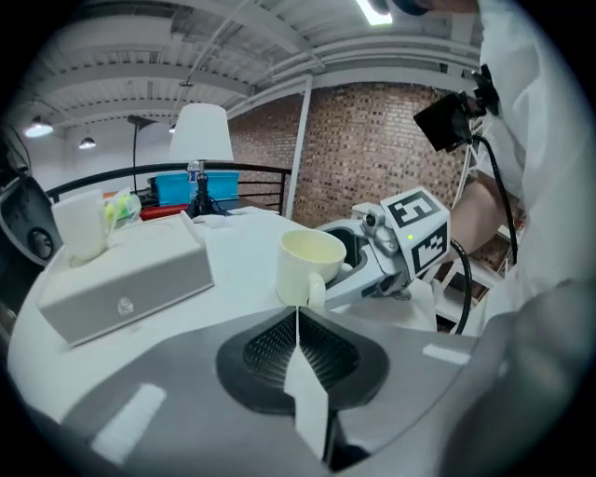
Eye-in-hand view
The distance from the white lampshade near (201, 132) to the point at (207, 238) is 295 millimetres.
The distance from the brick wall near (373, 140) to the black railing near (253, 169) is 1579 millimetres.
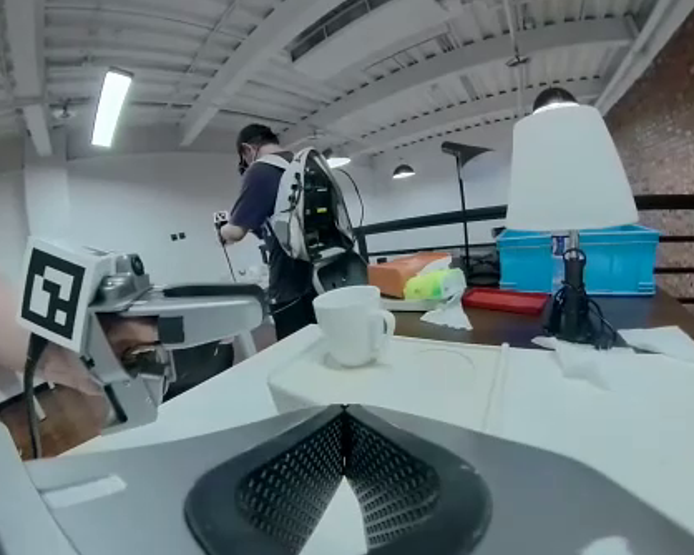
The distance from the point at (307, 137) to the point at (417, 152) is 2593 millimetres.
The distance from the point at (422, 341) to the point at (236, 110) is 4066 millimetres.
